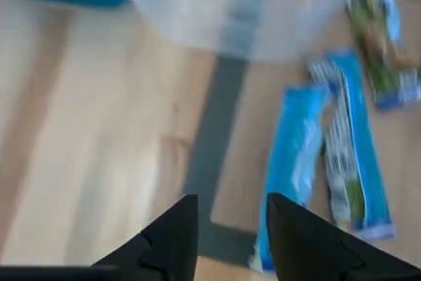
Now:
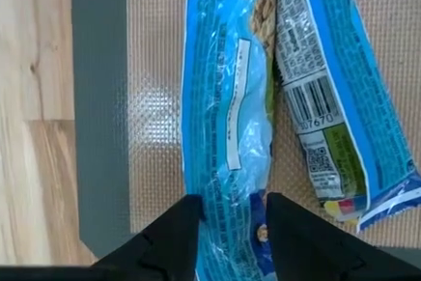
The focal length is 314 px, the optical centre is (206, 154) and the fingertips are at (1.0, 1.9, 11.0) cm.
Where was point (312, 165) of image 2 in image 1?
[334, 199]
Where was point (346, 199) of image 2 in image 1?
[351, 222]
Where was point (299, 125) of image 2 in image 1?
[331, 175]
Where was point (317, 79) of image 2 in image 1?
[347, 152]
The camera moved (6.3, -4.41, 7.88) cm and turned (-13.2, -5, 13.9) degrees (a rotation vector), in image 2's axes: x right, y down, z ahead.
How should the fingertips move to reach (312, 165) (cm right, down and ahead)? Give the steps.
Match in image 1: (334, 199)
Lens distortion: small
Without the rotation = (334, 199) rotated by (13.2, 5, -13.9) degrees = (366, 90)
Shift in y = 90 - 165 = -75 px
Pixels from centre = 90 - 154 = -64 px
Depth = (focal length * move down - pixels from centre * move ahead) / shift = (314 * (-4.41) - (-64) * 7.88) / (-75) = (-1384.74 - (-504.32)) / (-75) = -880.42 / (-75) = 11.7 cm
Right of the camera = (x - centre x) * depth / focal length = (312 - 206) * 11.7 / 314 = 3.9 cm
Down from the camera = (y - centre y) * depth / focal length = (165 - 154) * 11.7 / 314 = 0.4 cm
Offset = (right, down, depth) - fingertips = (3.9, 0.4, 11.7) - (1.0, 1.9, 11.0) = (2.9, -1.5, 0.7) cm
Between the fingers? maybe
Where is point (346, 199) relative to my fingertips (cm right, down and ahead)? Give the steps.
Match in image 1: (351, 222)
Lens distortion: small
Without the rotation = (351, 222) rotated by (13.2, 5, -13.9) degrees = (388, 109)
Shift in y = 109 - 199 = -90 px
Pixels from centre = 109 - 154 = -45 px
Depth = (focal length * move down - pixels from centre * move ahead) / shift = (314 * (-4.41) - (-45) * 7.88) / (-90) = (-1384.74 - (-354.6)) / (-90) = -1030.14 / (-90) = 11.4 cm
Right of the camera = (x - centre x) * depth / focal length = (346 - 206) * 11.4 / 314 = 5.1 cm
Down from the camera = (y - centre y) * depth / focal length = (199 - 154) * 11.4 / 314 = 1.6 cm
Offset = (right, down, depth) - fingertips = (5.1, 1.6, 11.4) - (1.0, 1.9, 11.0) = (4.1, -0.3, 0.4) cm
Between the fingers? maybe
